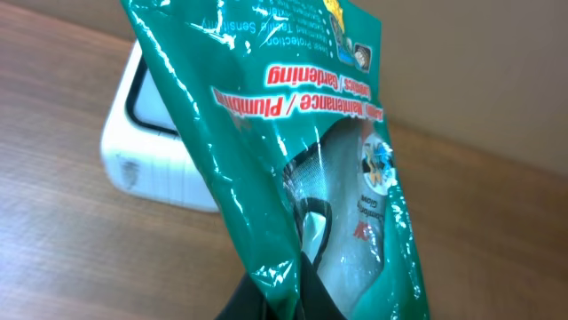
depth of the spot at pixel (97,76)
(in mm) Leave out the unit.
=> 271
What is the distance between the camera and the spot at pixel (161,45), in mm? Leave out the unit.
=> 75
distance camera the spot at pixel (54,17)
(in mm) Leave out the unit.
=> 291
